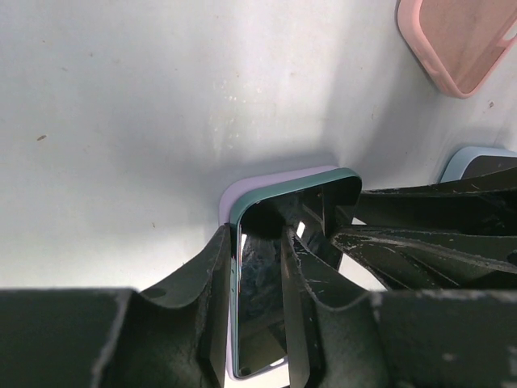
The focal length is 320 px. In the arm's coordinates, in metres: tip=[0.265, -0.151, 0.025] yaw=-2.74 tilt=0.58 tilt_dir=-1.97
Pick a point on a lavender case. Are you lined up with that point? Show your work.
Lavender case: at (234, 194)
Spot straight below the gripper: (257, 234)
Offset right in the image: about -0.006 m
Offset up in the image: about 0.018 m
Image right, in the arm's axes = (cos(yaw), sin(yaw)) = (cos(-2.74), sin(-2.74)) = (-0.920, -0.391)
Image up, in the arm's axes = (-sin(yaw), cos(yaw)) = (0.391, -0.920)
Move = offset right * image right + offset up * image up = -0.006 * (-0.920, -0.391) + 0.018 * (0.391, -0.920) = (0.013, -0.014) m
New position = tip + move = (0.265, -0.151) + (0.013, -0.014) = (0.278, -0.165) m
Length of the move = sqrt(0.013^2 + (-0.014)^2) = 0.019 m
Lined up (within 0.02 m)? 0.019 < 0.02, so yes
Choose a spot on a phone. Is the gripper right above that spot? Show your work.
Phone: at (260, 311)
Spot straight below the gripper: (257, 234)
Offset right in the image: about 0.003 m
Offset up in the image: about -0.055 m
Image right, in the arm's axes = (cos(yaw), sin(yaw)) = (cos(-2.74), sin(-2.74)) = (-0.920, -0.391)
Image up, in the arm's axes = (-sin(yaw), cos(yaw)) = (0.391, -0.920)
Move = offset right * image right + offset up * image up = 0.003 * (-0.920, -0.391) + (-0.055) * (0.391, -0.920) = (-0.024, 0.049) m
New position = tip + move = (0.265, -0.151) + (-0.024, 0.049) = (0.241, -0.102) m
Length of the move = sqrt((-0.024)^2 + 0.049^2) = 0.055 m
Lined up (within 0.02 m)? 0.055 >= 0.02, so no
